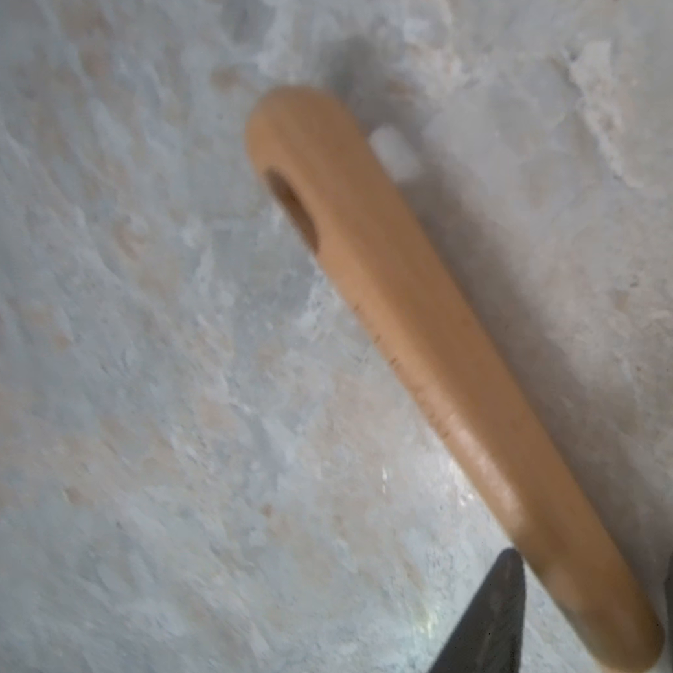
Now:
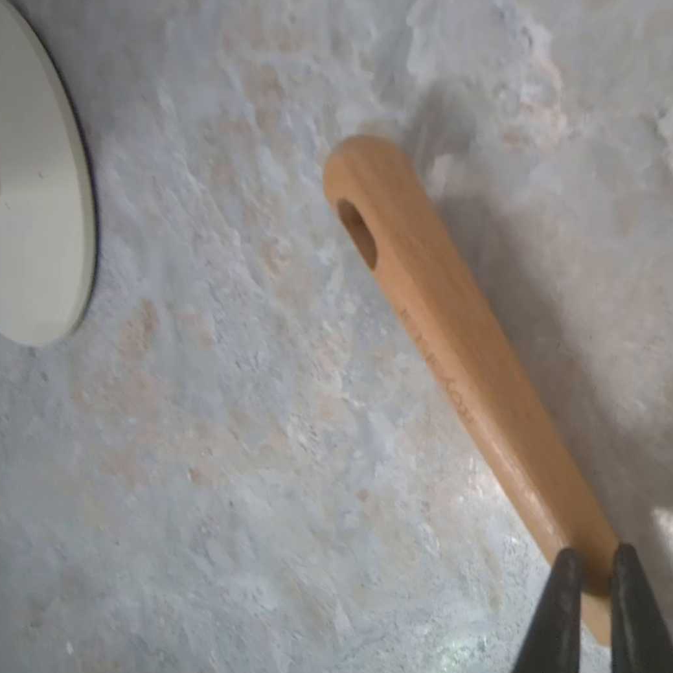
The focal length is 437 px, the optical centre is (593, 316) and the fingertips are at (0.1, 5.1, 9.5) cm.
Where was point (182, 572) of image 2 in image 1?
[74, 601]
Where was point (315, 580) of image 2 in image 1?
[224, 602]
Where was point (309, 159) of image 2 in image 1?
[155, 115]
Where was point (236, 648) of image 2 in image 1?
out of view
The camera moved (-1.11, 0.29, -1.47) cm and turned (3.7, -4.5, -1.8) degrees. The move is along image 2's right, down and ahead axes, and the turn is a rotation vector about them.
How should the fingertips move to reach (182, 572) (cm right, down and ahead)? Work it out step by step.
Same point in image 1: (74, 601)
Lens distortion: small
Corrected for the turn = (74, 601) rotated by (-3.7, 4.5, 1.8) degrees = (123, 600)
Disparity in x = 123 − 182 = -59 px
Pixels from centre = 123 − 593 = -470 px
Depth = (focal length × move right − pixels from centre × move ahead) / disparity = (437 × (-1.11) − (-470) × (-1.47)) / (-59) = (-485.07 − 690.9) / (-59) = -1175.97 / (-59) = 19.9 cm
Right of the camera ≈ -18.8 cm
Down from the camera ≈ 10.9 cm
From the fingertips = (right, down, depth) − fingertips = (-18.8, 10.9, 19.9) − (0.1, 5.1, 9.5) = (-18.9, 5.8, 10.4) cm
Would the fingertips close on that exact spot? no
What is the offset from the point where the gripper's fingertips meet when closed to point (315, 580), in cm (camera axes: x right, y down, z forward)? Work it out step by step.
Same point in image 1: (224, 602)
Lens distortion: small
Corrected for the turn = (224, 602) rotated by (-3.7, 4.5, 1.8) degrees = (256, 613)
Disparity in x = 256 − 315 = -59 px
Pixels from centre = 256 − 593 = -337 px
Depth = (focal length × move right − pixels from centre × move ahead) / disparity = (437 × (-1.11) − (-337) × (-1.47)) / (-59) = (-485.07 − 495.39) / (-59) = -980.46 / (-59) = 16.6 cm
Right of the camera ≈ -10.6 cm
Down from the camera ≈ 9.3 cm
From the fingertips = (right, down, depth) − fingertips = (-10.6, 9.3, 16.6) − (0.1, 5.1, 9.5) = (-10.7, 4.2, 7.1) cm
Would the fingertips close on that exact spot? no
